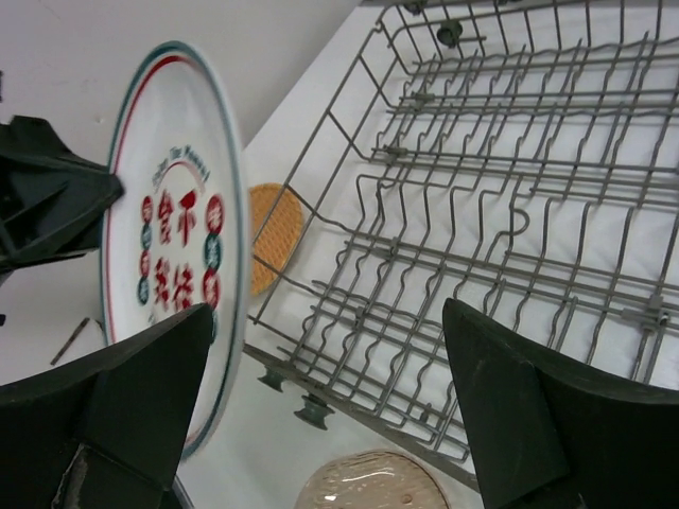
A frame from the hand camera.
Relative to my gripper, is the rack at <486, 163> on the left or the right? Answer in JSON. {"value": "right"}
How far away from the viewer does the rack at <486, 163> sit? Measure in inches. Answer in JSON. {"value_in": 17}
lateral delta fingertips to the white plate at <175, 244>
Measure in inches. Answer in JSON. Count right as positive. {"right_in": -3}
